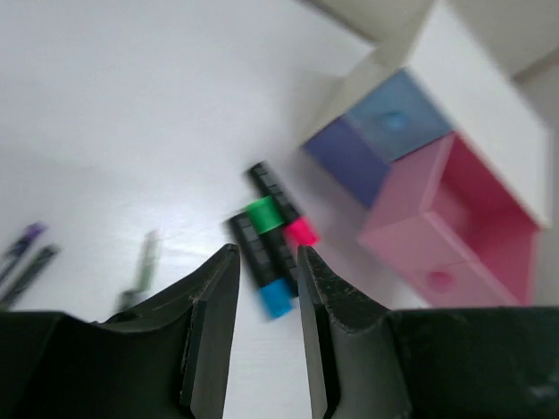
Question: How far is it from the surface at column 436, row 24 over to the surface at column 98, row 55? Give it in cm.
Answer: 33.3 cm

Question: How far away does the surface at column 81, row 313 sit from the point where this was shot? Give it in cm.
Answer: 25.5 cm

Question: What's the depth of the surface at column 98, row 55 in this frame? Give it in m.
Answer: 0.323 m

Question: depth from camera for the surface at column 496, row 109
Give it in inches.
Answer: 14.8 in

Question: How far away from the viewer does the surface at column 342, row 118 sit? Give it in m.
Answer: 0.358 m

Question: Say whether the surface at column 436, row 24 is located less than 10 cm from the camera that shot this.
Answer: no

